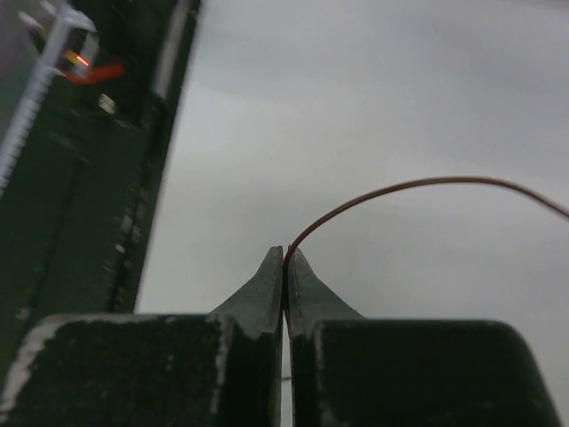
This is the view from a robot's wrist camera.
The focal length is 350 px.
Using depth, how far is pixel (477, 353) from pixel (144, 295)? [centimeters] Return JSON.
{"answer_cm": 32.5}

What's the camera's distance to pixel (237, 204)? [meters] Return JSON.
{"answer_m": 0.360}

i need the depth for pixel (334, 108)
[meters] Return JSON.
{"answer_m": 0.422}

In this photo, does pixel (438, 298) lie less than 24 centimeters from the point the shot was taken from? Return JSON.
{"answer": false}

